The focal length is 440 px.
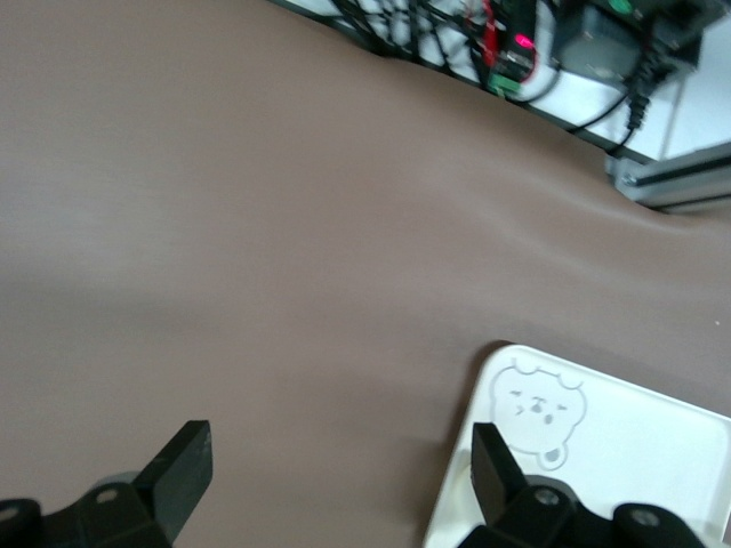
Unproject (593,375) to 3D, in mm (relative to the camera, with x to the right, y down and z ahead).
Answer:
(214, 92, 419)

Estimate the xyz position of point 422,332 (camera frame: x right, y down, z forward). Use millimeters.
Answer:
(46, 47, 388)

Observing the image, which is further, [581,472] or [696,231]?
[696,231]

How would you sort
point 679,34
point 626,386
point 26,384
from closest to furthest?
point 26,384 < point 679,34 < point 626,386

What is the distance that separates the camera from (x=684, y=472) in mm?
442

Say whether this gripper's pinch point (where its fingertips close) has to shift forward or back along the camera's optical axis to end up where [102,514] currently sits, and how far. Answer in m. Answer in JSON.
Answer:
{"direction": "back", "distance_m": 0.064}

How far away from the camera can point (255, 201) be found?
359mm

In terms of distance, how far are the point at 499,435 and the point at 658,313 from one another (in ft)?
1.284

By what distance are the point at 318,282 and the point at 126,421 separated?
18.3 centimetres

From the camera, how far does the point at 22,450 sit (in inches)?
12.82

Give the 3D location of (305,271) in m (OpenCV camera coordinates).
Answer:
(-0.053, -0.006, 0.368)

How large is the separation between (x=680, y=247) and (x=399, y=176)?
30.0 centimetres

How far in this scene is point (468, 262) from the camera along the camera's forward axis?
39.7cm

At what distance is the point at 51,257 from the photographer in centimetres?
32.9

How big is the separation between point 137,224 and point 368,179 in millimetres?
187

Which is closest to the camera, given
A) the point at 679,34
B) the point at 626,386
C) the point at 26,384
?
the point at 26,384

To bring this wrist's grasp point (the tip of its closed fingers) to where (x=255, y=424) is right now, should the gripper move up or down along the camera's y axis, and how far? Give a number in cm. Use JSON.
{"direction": "down", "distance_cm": 5.6}

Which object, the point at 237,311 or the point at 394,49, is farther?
the point at 394,49

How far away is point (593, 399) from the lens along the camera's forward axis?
0.420 m

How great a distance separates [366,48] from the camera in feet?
1.240

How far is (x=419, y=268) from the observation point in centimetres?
38.8

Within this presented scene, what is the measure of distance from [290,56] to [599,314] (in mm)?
366

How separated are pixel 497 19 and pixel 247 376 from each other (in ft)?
1.241

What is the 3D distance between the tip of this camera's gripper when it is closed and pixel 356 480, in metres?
0.239

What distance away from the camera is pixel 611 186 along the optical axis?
42.7cm

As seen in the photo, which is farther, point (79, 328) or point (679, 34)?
point (679, 34)

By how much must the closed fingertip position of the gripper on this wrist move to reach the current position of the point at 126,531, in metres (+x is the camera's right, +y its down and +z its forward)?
(-0.040, -0.010, -0.074)
